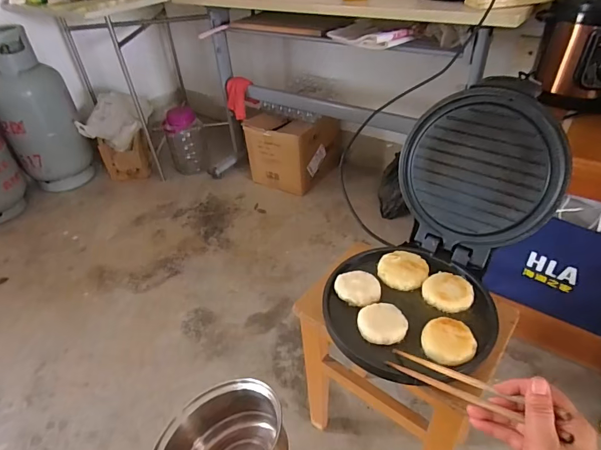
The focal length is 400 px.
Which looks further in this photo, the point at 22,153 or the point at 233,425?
the point at 22,153

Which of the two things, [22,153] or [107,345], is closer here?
[107,345]

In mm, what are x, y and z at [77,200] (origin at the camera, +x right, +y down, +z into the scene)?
(-1010, -110, 1779)

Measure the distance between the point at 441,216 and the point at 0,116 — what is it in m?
1.859

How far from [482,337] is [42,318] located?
1294 millimetres

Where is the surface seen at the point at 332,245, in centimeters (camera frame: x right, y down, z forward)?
(11.7, 7.5, 143.8)

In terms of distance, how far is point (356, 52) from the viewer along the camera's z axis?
1.649 m

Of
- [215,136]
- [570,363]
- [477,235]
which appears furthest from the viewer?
[215,136]

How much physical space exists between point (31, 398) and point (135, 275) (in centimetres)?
47.4

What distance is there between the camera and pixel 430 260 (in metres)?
0.681

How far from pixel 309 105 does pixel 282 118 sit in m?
0.126

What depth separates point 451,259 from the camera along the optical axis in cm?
68.0

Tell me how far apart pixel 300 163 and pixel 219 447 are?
123.2cm

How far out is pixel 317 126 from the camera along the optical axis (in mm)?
1646

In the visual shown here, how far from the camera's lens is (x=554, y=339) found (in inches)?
39.32

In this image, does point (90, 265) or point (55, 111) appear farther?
point (55, 111)

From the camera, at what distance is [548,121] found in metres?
0.561

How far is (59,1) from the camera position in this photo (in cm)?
153.6

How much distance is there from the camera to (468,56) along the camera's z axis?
1.056 metres

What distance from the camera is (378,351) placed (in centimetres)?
56.2

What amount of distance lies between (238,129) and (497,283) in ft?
4.102

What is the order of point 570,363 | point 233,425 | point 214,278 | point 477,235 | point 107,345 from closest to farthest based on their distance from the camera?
point 233,425
point 477,235
point 570,363
point 107,345
point 214,278

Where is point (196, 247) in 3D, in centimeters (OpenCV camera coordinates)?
(-38.5, 8.4, 146.3)
